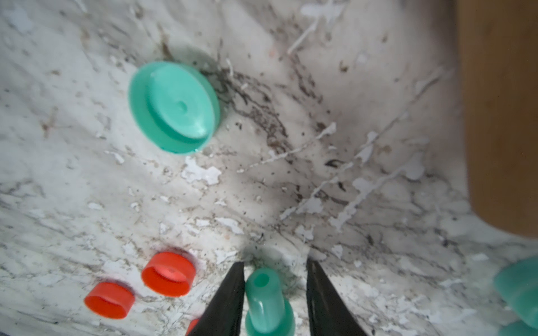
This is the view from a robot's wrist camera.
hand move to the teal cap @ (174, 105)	Left 0.033 metres; up 0.077 metres; forward 0.002 metres
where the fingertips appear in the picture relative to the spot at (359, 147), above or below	Below
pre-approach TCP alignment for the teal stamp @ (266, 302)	Left 0.002 metres; down 0.002 metres
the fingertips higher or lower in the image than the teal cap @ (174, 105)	Lower
